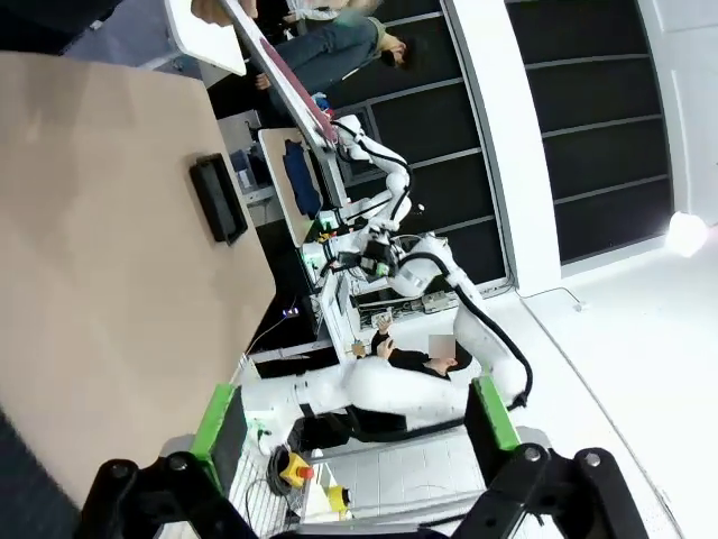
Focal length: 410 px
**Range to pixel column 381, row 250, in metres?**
1.02 m.

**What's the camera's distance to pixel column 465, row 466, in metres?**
Roughly 2.96 m.

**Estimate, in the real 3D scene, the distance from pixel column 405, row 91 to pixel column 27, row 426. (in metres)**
Straight line: 4.74 m.

